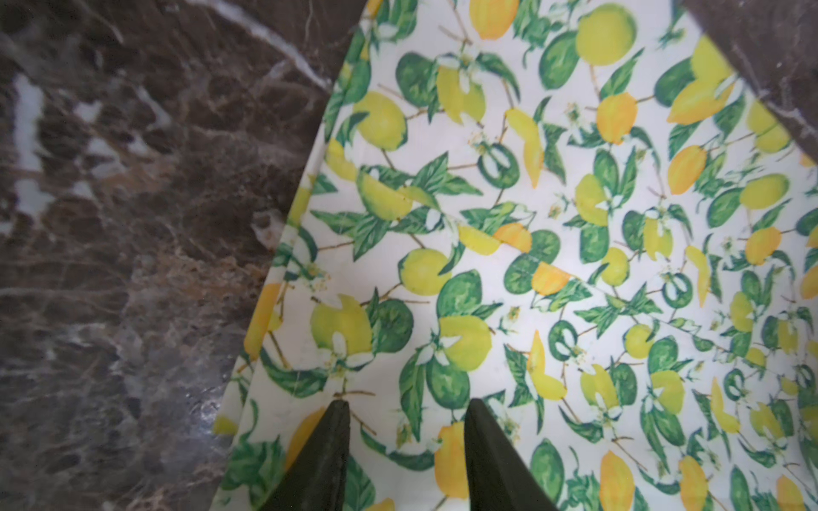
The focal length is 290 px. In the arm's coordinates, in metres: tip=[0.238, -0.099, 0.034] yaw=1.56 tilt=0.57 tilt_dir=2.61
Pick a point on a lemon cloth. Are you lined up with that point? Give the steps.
Lemon cloth: at (549, 247)
Spot straight below the gripper: (387, 394)
Gap right in the picture ≈ 0.078 m
Gap up in the picture ≈ 0.056 m
Picture right, in the arm's axes = (cos(yaw), sin(yaw)) = (cos(1.56), sin(1.56)) = (0.011, 1.000)
Picture up, in the arm's axes = (-sin(yaw), cos(yaw)) = (-1.000, 0.011)
Move = gap right × picture right + gap up × picture up = 0.078 × (0.011, 1.000) + 0.056 × (-1.000, 0.011) = (-0.055, 0.079) m
New position = tip + move = (0.238, -0.099) + (-0.055, 0.079) = (0.183, -0.020) m
Distance to move = √((-0.055)² + 0.079²) = 0.096 m
Lined up (within 0.02 m)? 0.096 ≥ 0.02, so no
